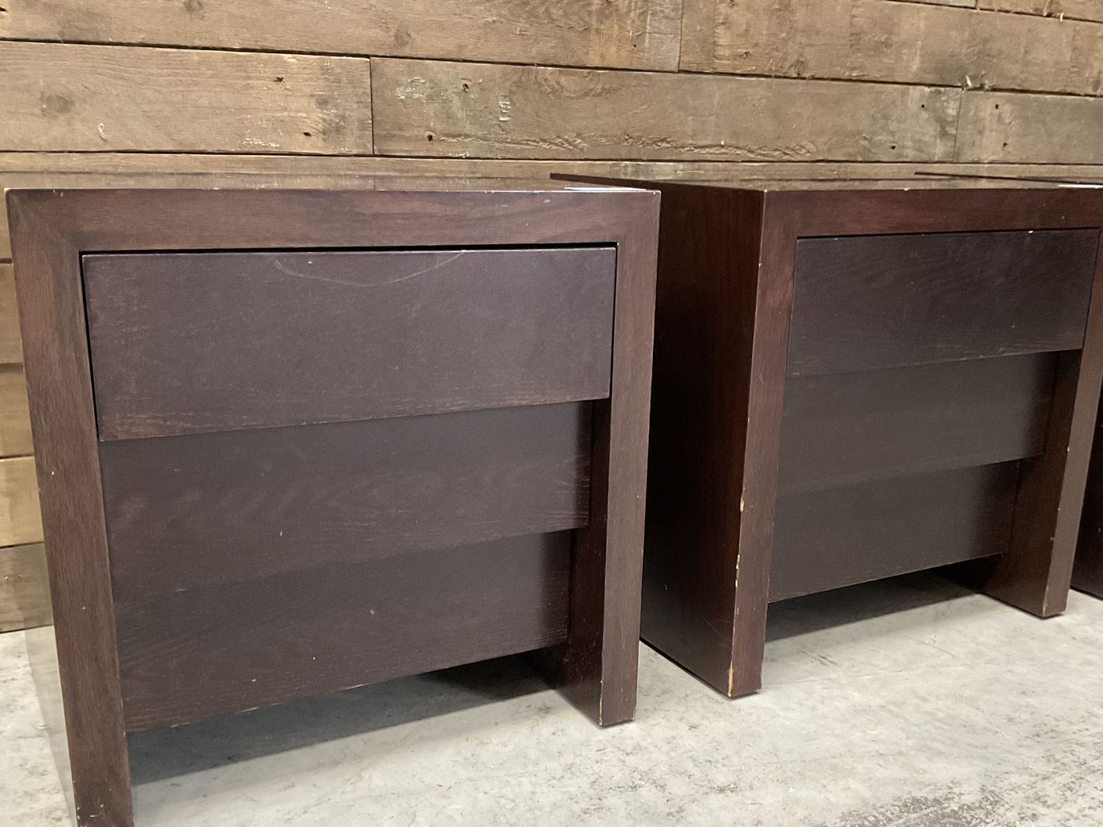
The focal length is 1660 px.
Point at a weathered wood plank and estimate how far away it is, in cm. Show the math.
Position in the image: (650, 114)
Edges: (376, 106), (950, 122)
Span in the image = sqrt((950 - 376)^2 + (122 - 106)^2) = 574 px
Real span ≈ 80.4 cm
Distance = focal length * real span / span in the image = 1660 * 80.4 / 574 = 232.5 cm
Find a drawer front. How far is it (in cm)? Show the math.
Position in the image: (340, 335)
Edges: (91, 348), (611, 323)
Span in the image = sqrt((611 - 91)^2 + (348 - 323)^2) = 521 px
Real span ≈ 50.1 cm
Distance = focal length * real span / span in the image = 1660 * 50.1 / 521 = 159.6 cm
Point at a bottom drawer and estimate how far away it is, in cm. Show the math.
Position in the image: (337, 629)
Edges: (120, 666), (569, 578)
Span in the image = sqrt((569 - 120)^2 + (666 - 578)^2) = 458 px
Real span ≈ 48.1 cm
Distance = focal length * real span / span in the image = 1660 * 48.1 / 458 = 174.3 cm
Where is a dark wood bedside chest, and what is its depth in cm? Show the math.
Position in the image: (329, 446)
Edges: (48, 536), (650, 338)
Span in the image = sqrt((650 - 48)^2 + (536 - 338)^2) = 634 px
Real span ≈ 62.9 cm
Distance = focal length * real span / span in the image = 1660 * 62.9 / 634 = 164.7 cm
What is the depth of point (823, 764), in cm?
181.2
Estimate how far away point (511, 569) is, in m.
1.847
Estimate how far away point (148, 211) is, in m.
1.487
